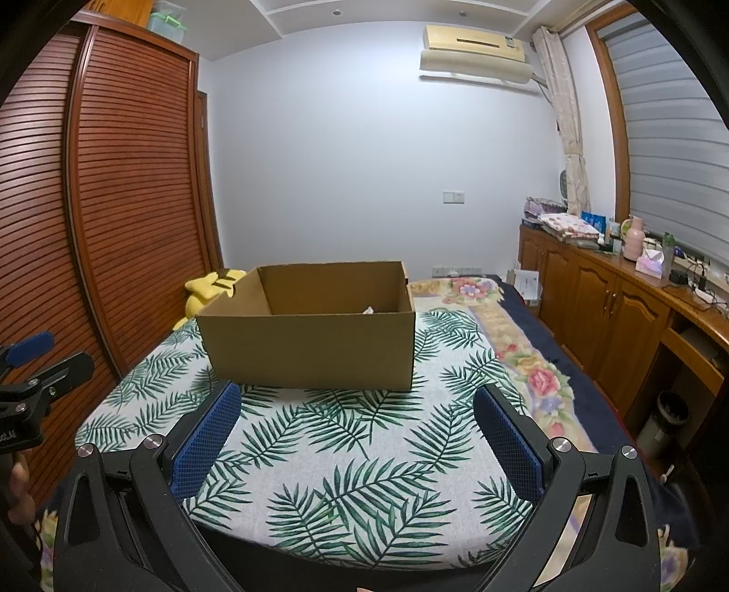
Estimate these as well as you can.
| lens-to-point (x=552, y=323) distance | 1.59 meters |
| lens-to-point (x=248, y=384) distance | 0.41 meters |
| lens-to-point (x=284, y=361) distance | 0.37 meters |
| lens-to-point (x=241, y=428) distance | 0.32 meters |
| lens-to-point (x=282, y=170) distance | 2.00 meters |
| lens-to-point (x=394, y=219) distance | 2.10 meters |
